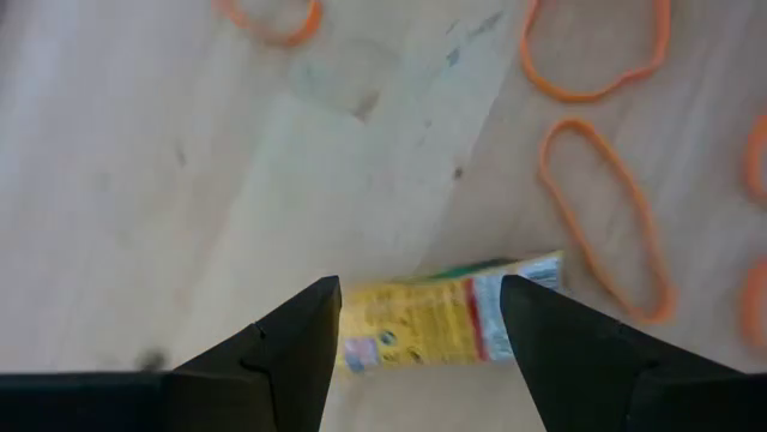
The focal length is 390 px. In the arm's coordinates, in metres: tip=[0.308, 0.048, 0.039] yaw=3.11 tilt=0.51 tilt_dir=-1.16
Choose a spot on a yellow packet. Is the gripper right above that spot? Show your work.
Yellow packet: at (450, 317)
Where the gripper would land: (436, 281)
Offset right in the picture: about 0.005 m
Offset up in the picture: about -0.013 m
Picture right, in the arm's axes = (cos(yaw), sin(yaw)) = (cos(3.11), sin(3.11)) = (-1.000, 0.032)
Picture up, in the arm's axes = (-sin(yaw), cos(yaw)) = (-0.032, -1.000)
Move = offset right * picture right + offset up * picture up = 0.005 * (-1.000, 0.032) + (-0.013) * (-0.032, -1.000) = (-0.005, 0.013) m
Goal = tip + move = (0.308, 0.048) + (-0.005, 0.013) = (0.303, 0.061) m
Length of the move = sqrt((-0.005)^2 + 0.013^2) = 0.014 m
Lined up (within 0.02 m)? 0.014 < 0.02, so yes
